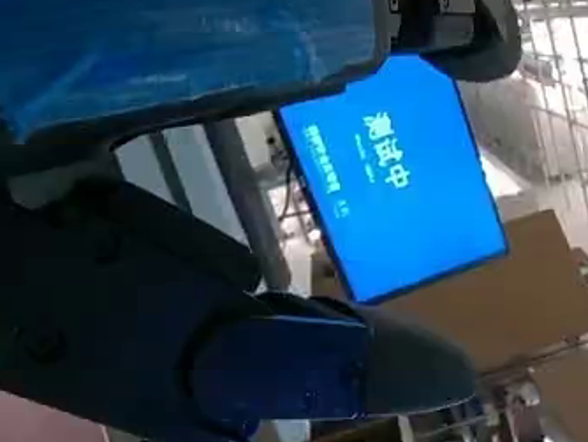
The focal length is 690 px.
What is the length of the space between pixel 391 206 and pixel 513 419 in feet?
9.470

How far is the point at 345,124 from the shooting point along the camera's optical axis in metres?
1.279

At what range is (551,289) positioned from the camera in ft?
12.930

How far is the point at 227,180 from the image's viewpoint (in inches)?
48.19

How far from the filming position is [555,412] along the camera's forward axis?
3.145 meters

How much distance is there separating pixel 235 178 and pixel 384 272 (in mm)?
356

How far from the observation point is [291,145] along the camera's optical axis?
128.0cm

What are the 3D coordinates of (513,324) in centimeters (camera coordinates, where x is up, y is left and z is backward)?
(-60.3, -126.7, -387.9)

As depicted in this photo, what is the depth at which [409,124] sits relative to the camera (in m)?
1.295

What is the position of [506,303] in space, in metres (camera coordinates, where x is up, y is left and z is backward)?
(-0.486, -1.241, -3.931)

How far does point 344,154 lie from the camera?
1296mm

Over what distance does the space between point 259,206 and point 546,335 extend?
3015mm

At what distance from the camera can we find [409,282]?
1379 mm

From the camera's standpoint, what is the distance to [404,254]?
136.3 cm

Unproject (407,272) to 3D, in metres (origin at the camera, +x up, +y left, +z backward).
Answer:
(-0.102, -0.229, -1.372)
